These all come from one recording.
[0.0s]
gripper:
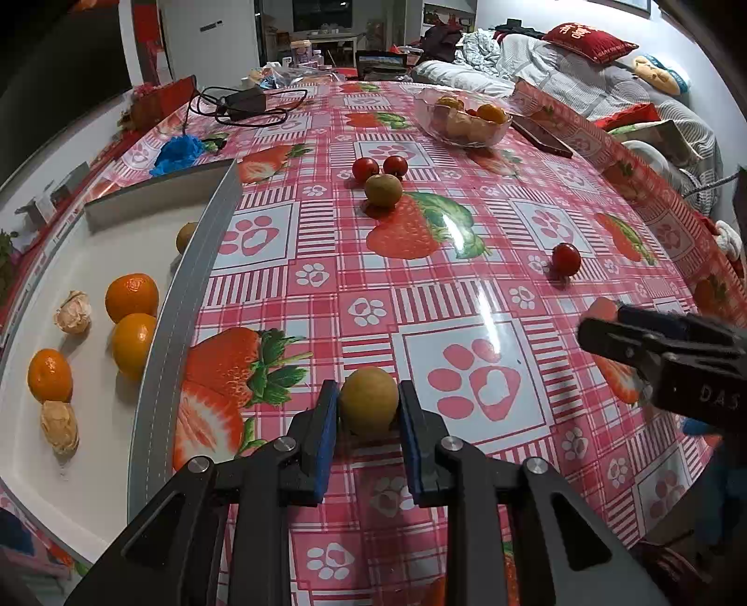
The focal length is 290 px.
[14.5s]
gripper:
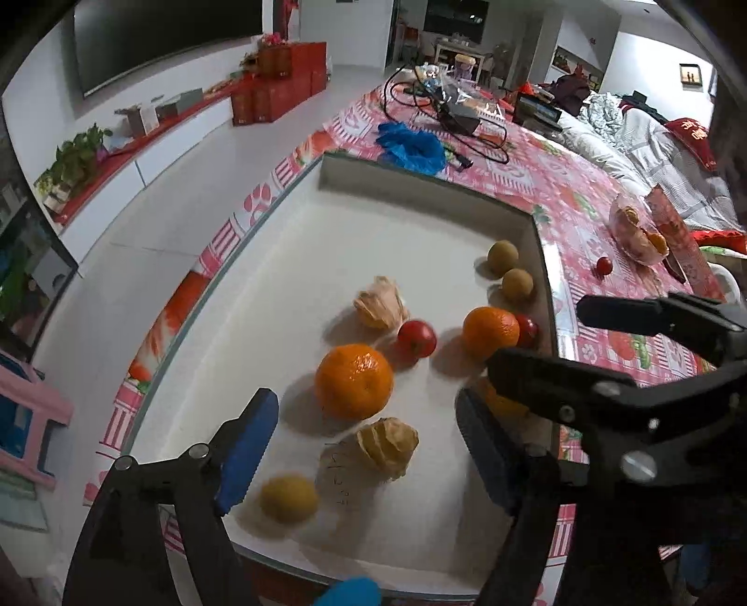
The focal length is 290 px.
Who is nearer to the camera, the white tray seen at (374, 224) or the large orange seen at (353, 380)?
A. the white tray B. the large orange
B.
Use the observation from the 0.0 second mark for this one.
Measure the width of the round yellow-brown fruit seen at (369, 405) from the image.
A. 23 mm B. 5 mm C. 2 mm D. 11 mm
A.
